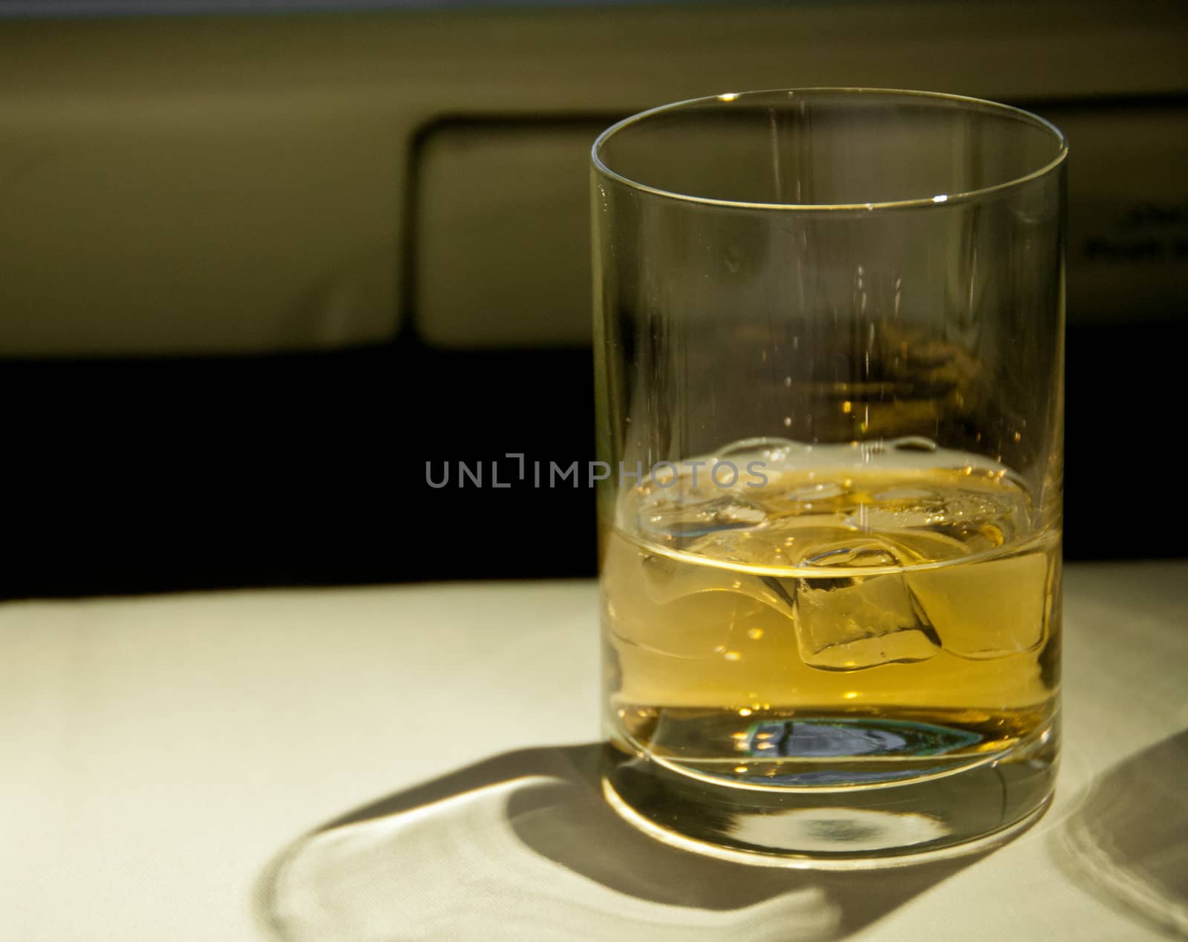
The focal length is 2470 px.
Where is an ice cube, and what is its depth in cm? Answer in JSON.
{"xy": [860, 623], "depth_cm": 35.5}
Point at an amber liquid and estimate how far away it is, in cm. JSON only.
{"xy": [831, 621], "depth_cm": 35.6}
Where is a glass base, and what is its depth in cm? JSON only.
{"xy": [837, 811], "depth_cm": 35.8}
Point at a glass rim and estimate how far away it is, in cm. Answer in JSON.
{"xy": [833, 207], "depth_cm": 34.3}
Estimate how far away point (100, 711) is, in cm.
42.2
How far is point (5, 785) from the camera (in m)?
0.395
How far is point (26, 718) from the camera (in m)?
0.419
